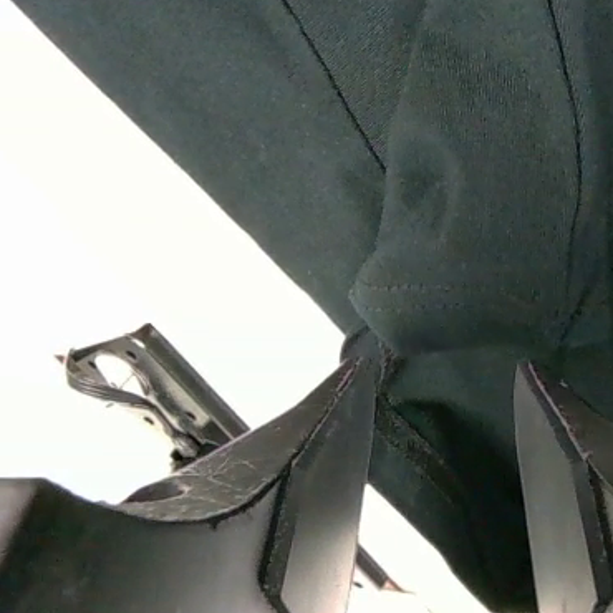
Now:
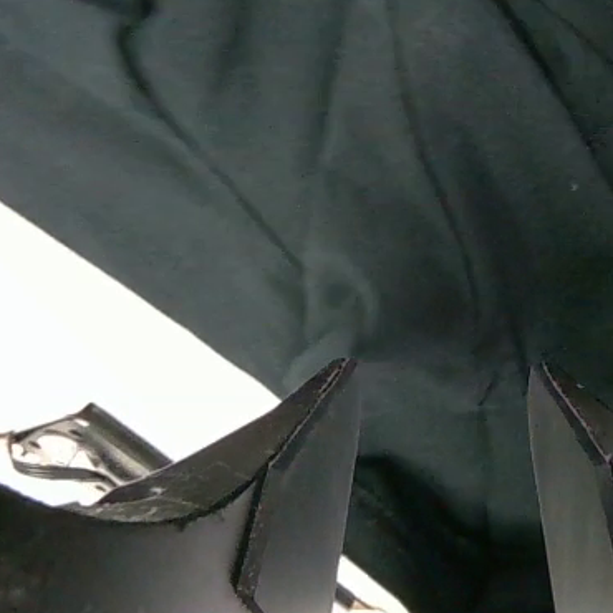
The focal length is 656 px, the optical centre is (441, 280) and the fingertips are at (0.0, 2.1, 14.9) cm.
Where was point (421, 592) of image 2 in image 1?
[467, 550]
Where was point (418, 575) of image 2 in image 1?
[466, 531]
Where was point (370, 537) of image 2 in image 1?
[417, 483]
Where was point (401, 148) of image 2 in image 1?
out of view
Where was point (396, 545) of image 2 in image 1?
[445, 496]
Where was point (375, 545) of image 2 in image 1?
[422, 493]
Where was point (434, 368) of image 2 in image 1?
[513, 292]
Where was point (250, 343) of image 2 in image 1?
[316, 257]
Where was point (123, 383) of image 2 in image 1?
[184, 298]
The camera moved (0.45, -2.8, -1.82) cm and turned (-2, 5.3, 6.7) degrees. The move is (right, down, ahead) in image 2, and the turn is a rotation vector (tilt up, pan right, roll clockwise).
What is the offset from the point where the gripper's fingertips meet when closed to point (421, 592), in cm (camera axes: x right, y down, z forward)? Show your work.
In image 1: (467, 550)
Lens distortion: small
With the camera's turn undone = (467, 550) rotated by (2, -5.3, -6.7) degrees = (436, 522)
Shift in y = 522 - 592 = -70 px
Pixels from centre = 522 - 280 = 242 px
Depth = (focal length * move down - pixels from centre * move ahead) / shift = (656 * (-2.8) - 242 * (-1.82)) / (-70) = (-1836.8 - (-440.44)) / (-70) = -1396.36 / (-70) = 19.9 cm
Right of the camera = (x - centre x) * depth / focal length = (421 - 441) * 19.9 / 656 = -0.6 cm
Down from the camera = (y - centre y) * depth / focal length = (592 - 280) * 19.9 / 656 = 9.5 cm
Offset = (right, down, depth) - fingertips = (-0.6, 9.5, 19.9) - (0.0, 2.1, 14.9) = (-0.6, 7.4, 5.0) cm
Would the fingertips close on that exact spot? no
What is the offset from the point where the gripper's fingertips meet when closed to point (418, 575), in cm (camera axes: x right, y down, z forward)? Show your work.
In image 1: (466, 531)
Lens distortion: small
With the camera's turn undone = (466, 531) rotated by (2, -5.3, -6.7) degrees = (433, 504)
Shift in y = 504 - 575 = -71 px
Pixels from centre = 504 - 280 = 224 px
Depth = (focal length * move down - pixels from centre * move ahead) / shift = (656 * (-2.8) - 224 * (-1.82)) / (-71) = (-1836.8 - (-407.68)) / (-71) = -1429.12 / (-71) = 20.1 cm
Right of the camera = (x - centre x) * depth / focal length = (418 - 441) * 20.1 / 656 = -0.7 cm
Down from the camera = (y - centre y) * depth / focal length = (575 - 280) * 20.1 / 656 = 9.0 cm
Offset = (right, down, depth) - fingertips = (-0.7, 9.0, 20.1) - (0.0, 2.1, 14.9) = (-0.7, 6.9, 5.2) cm
Would the fingertips close on that exact spot? no
